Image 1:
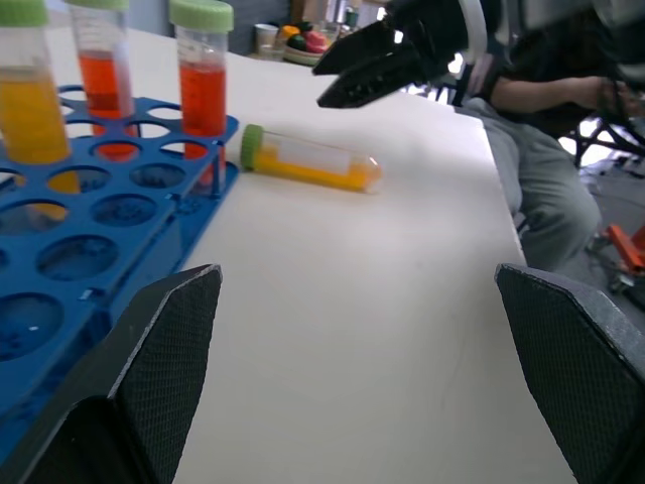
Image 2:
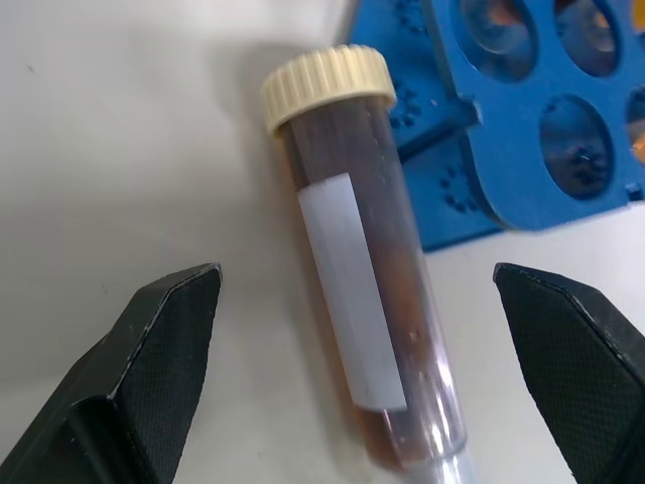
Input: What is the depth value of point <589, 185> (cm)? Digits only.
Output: 11.8
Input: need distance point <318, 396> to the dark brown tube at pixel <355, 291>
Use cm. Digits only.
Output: 3.8
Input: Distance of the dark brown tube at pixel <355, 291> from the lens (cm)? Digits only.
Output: 10.5
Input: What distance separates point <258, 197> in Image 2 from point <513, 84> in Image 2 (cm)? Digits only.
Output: 7.8
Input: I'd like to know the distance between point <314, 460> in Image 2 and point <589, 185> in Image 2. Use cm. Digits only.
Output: 11.6
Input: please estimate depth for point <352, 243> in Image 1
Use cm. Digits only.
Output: 26.9
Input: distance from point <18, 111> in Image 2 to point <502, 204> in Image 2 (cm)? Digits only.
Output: 12.1
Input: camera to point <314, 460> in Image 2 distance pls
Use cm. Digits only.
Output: 11.6
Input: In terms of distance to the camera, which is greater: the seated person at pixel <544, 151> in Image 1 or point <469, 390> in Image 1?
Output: seated person at pixel <544, 151> in Image 1
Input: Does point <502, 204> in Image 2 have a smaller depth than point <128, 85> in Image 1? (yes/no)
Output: Yes.
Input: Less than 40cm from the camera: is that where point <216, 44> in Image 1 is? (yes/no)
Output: Yes.
